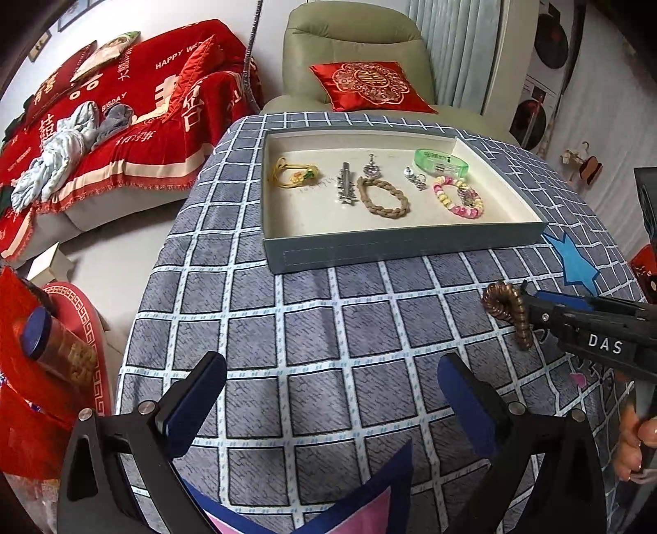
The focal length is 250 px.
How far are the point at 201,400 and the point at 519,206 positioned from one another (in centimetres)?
34.6

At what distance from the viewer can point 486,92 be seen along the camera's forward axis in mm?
844

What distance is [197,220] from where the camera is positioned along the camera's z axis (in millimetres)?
214

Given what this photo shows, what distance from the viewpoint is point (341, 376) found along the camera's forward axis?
141 millimetres

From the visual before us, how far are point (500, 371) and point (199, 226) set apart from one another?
0.902ft

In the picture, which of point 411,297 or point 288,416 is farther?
point 411,297

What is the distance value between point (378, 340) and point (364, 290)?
3.8cm

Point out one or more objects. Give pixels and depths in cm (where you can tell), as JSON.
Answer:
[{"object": "pink-and-yellow bead bracelet", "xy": [458, 197]}, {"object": "braided tan bracelet", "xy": [384, 197]}, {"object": "green translucent bangle", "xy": [442, 161]}, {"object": "silver hair clip", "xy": [346, 185], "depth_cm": 23.7}, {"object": "checked tablecloth", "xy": [312, 329], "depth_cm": 15.9}]

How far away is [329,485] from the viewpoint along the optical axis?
0.334 ft

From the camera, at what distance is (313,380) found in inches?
5.51

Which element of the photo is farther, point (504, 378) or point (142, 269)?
point (142, 269)

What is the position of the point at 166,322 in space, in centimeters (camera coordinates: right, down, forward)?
(-11.9, 3.0, 15.3)

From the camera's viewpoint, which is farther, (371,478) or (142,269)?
(142,269)

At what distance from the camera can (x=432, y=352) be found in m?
0.15

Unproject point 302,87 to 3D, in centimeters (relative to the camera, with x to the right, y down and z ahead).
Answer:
(-12.7, -85.5, 87.6)

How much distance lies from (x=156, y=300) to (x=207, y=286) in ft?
0.15

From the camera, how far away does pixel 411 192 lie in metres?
0.25

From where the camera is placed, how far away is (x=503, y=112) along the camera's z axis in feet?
3.01
